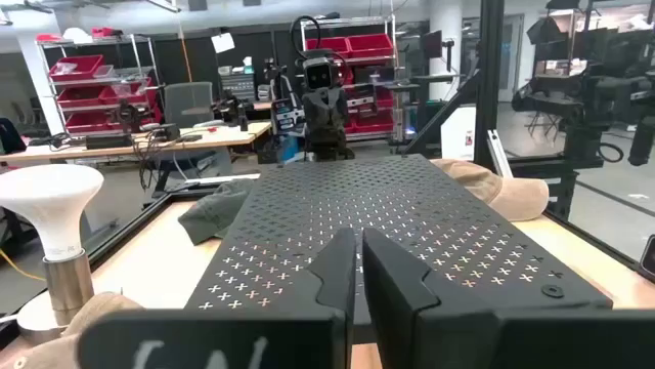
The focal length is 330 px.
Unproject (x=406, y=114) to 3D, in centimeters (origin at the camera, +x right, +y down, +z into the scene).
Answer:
(85.2, -82.1, 368.9)

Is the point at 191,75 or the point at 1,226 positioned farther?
the point at 191,75

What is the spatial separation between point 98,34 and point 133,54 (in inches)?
18.18

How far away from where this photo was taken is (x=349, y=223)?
26.5 cm

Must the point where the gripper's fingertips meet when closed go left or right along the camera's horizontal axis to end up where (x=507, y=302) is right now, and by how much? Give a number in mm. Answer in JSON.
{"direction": "right", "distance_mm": 79}

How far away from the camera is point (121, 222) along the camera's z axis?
289.8 centimetres

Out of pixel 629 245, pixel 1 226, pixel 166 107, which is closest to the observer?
pixel 629 245

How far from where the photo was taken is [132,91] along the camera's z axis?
4647 mm

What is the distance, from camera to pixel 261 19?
4.788 metres

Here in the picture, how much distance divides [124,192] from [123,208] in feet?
1.816

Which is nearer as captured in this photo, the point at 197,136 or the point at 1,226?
the point at 197,136

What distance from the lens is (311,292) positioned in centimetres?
6.5

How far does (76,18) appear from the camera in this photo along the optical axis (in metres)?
4.577

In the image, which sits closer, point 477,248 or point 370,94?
point 477,248

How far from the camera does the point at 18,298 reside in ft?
6.447

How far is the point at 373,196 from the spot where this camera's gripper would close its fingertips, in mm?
212

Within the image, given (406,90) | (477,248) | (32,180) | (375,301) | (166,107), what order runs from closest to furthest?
(375,301) < (477,248) < (32,180) < (166,107) < (406,90)

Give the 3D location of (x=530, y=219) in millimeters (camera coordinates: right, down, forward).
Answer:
(336, 53, 552)

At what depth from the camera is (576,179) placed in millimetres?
799

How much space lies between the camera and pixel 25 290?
2054mm

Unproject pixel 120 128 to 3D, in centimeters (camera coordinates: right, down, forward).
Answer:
(-168.2, -47.5, 262.9)

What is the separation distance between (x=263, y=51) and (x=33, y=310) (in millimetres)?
5001

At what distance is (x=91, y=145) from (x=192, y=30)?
3.401 meters

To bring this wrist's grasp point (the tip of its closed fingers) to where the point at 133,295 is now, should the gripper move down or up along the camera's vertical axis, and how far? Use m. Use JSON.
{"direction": "down", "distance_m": 0.122}

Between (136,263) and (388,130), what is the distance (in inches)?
171.94

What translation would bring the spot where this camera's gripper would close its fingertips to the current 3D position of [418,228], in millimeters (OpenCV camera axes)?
(56, 11, 141)

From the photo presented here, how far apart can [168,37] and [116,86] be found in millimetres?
1011
